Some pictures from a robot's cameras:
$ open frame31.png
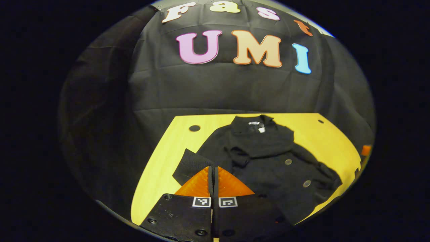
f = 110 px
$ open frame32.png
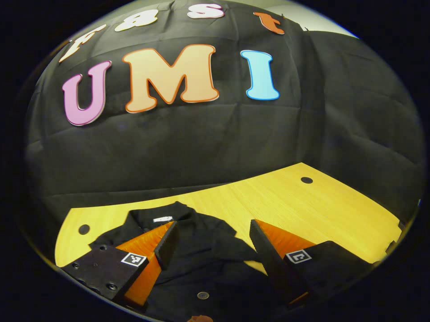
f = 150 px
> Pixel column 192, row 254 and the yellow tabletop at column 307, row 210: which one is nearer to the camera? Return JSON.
{"value": "pixel column 192, row 254"}
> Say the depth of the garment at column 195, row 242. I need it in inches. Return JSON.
{"value_in": 9.8}
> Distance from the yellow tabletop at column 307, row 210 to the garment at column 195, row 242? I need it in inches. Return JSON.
{"value_in": 12.9}
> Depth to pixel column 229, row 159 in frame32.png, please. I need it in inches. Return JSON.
{"value_in": 23.0}
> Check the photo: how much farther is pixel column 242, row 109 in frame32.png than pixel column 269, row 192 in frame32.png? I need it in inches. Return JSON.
{"value_in": 3.2}
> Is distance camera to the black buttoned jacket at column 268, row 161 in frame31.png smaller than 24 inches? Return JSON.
{"value": true}
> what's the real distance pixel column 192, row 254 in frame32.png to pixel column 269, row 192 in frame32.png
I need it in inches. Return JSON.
{"value_in": 12.9}
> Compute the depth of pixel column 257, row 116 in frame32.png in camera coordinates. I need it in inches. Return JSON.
{"value_in": 21.4}
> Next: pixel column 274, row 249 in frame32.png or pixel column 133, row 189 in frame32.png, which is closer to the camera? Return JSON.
{"value": "pixel column 274, row 249 in frame32.png"}
